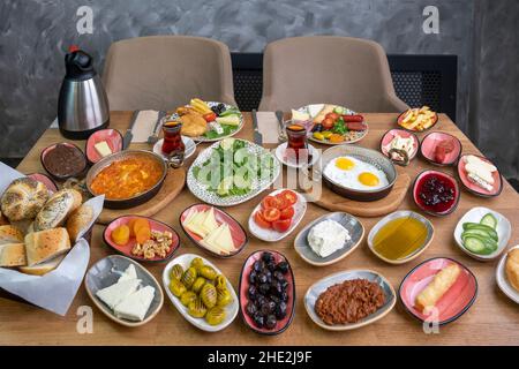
longest side of the white oval dish seen at (x=348, y=277): 0.19 metres.
the white oval dish seen at (x=348, y=277) est. width: 0.12 metres.
the stainless steel thermos width across: 0.13 metres.
farther item, the stainless steel thermos vs the white oval dish seen at (x=348, y=277): The stainless steel thermos.
length estimate for the stainless steel thermos: 0.24 metres.
the white serving plate seen at (x=230, y=200) depth value: 1.77 metres.
